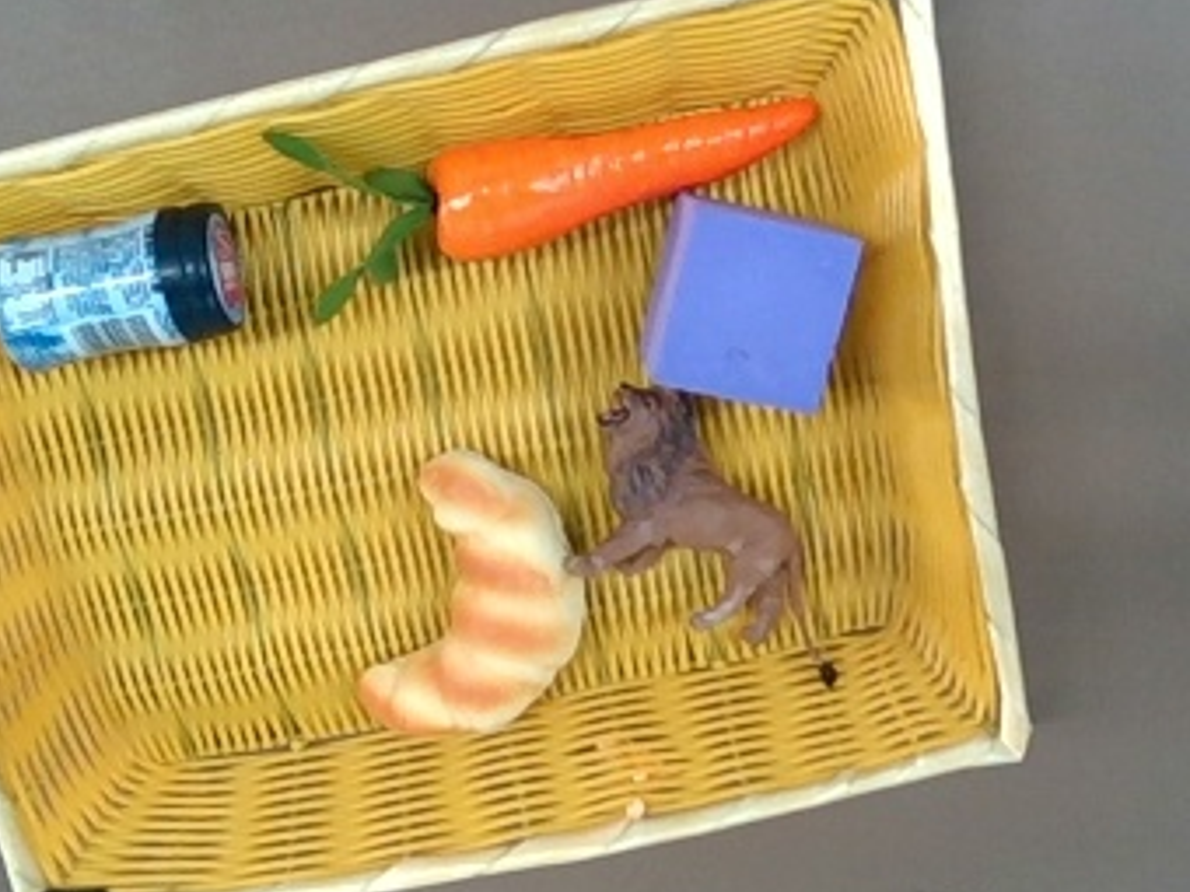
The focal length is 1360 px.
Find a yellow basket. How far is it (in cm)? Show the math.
Location: (960, 470)
Edges: (346, 70), (533, 867)
Size in the image = sqrt((533 - 346)^2 + (867 - 70)^2) = 819 px
Physical size: about 29.3 cm
Depth = focal length * physical size / size in the image = 1360 * 29.3 / 819 = 48.7 cm
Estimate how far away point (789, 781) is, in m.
0.50
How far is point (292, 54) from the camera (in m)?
0.50
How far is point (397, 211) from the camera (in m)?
0.51
